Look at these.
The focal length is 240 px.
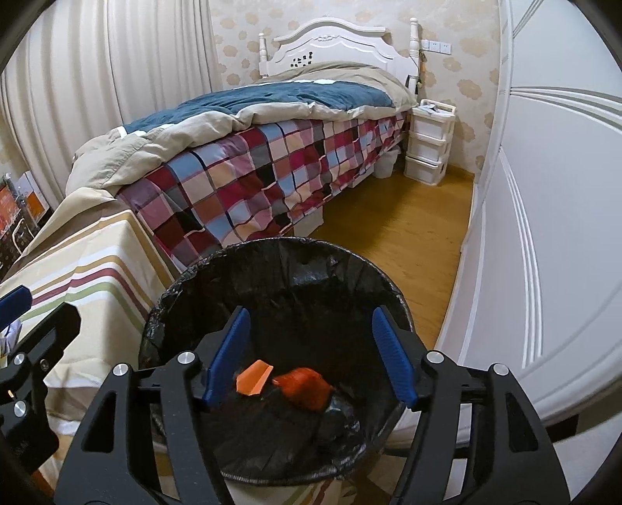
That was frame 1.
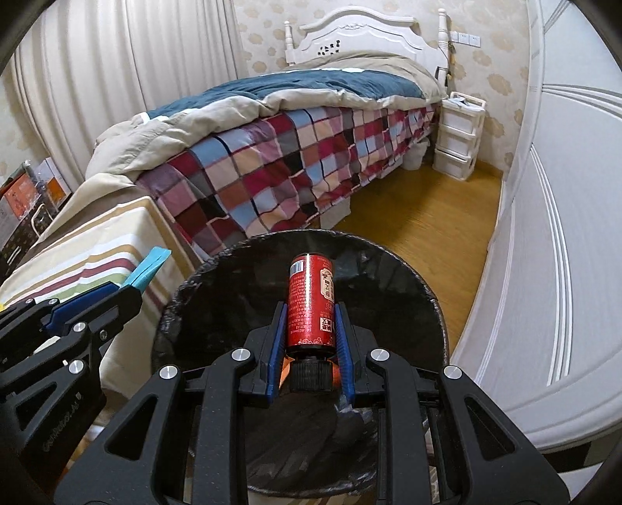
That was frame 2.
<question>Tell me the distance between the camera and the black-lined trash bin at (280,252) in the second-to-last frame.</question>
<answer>It's 30 centimeters away.</answer>
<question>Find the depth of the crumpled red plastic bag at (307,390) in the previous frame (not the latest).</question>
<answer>Close to 25 centimeters.</answer>
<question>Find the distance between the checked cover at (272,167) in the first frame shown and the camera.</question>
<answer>Somewhere near 64 centimeters.</answer>
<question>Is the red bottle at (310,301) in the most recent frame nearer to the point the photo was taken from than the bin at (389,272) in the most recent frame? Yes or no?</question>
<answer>Yes</answer>
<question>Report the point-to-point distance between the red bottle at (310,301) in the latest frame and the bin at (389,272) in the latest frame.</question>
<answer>They're about 15 centimeters apart.</answer>
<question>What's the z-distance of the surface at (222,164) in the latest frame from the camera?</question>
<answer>Depth: 46 centimeters.</answer>
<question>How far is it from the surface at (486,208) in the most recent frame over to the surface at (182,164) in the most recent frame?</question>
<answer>It's about 152 centimeters.</answer>
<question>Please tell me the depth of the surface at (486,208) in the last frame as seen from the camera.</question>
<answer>Roughly 116 centimeters from the viewpoint.</answer>
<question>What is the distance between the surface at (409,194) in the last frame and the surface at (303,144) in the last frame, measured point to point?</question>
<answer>About 91 centimeters.</answer>
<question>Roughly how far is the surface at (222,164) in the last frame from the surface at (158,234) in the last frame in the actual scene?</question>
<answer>Just about 27 centimeters.</answer>
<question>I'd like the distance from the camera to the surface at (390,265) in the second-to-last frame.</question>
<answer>Around 102 centimeters.</answer>
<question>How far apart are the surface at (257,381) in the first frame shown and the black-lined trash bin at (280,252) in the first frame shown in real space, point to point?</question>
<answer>Close to 17 centimeters.</answer>
